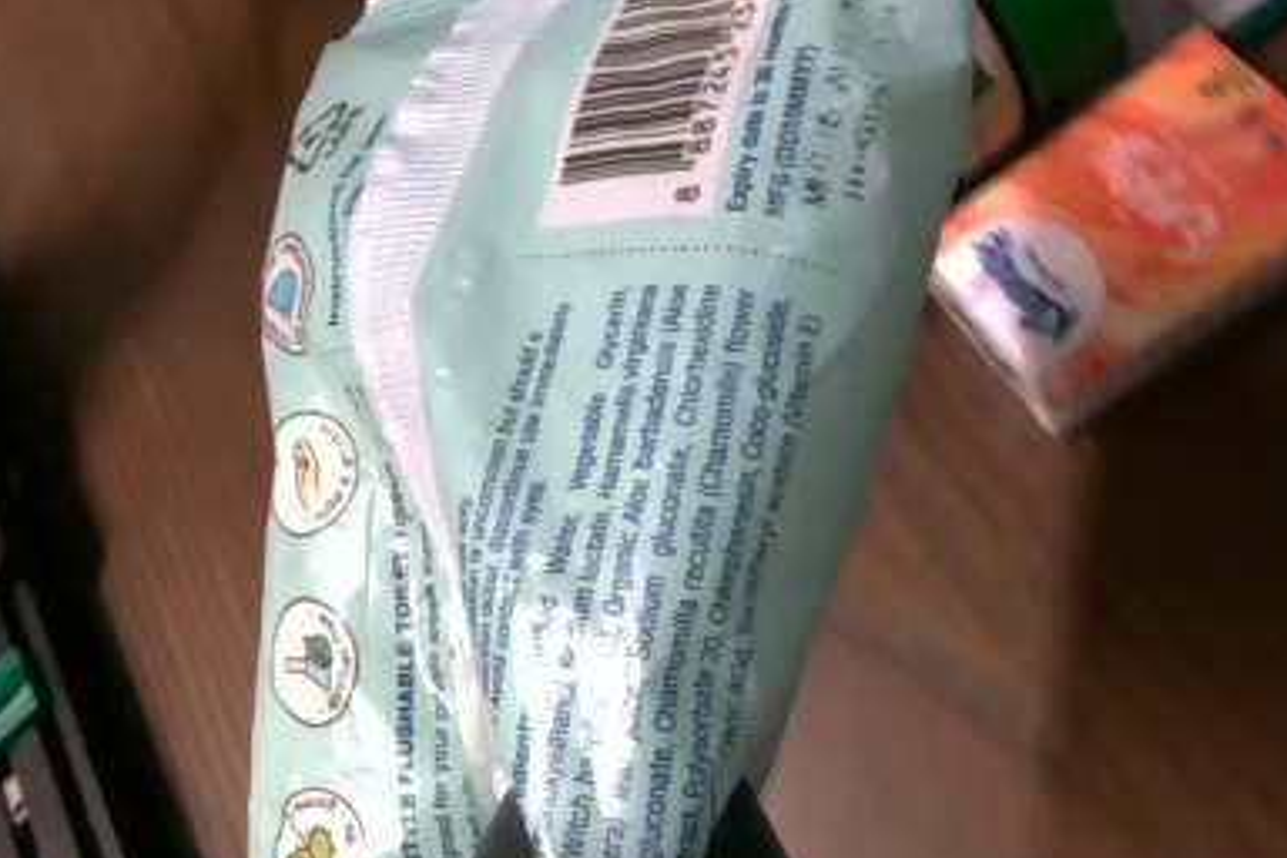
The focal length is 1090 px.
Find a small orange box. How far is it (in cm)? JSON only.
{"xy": [1184, 196], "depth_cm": 21.8}
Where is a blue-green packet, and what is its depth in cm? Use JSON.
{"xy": [618, 179], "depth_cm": 9.8}
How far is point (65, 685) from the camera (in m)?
0.320
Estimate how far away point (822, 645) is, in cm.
25.2
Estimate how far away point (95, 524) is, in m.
0.360
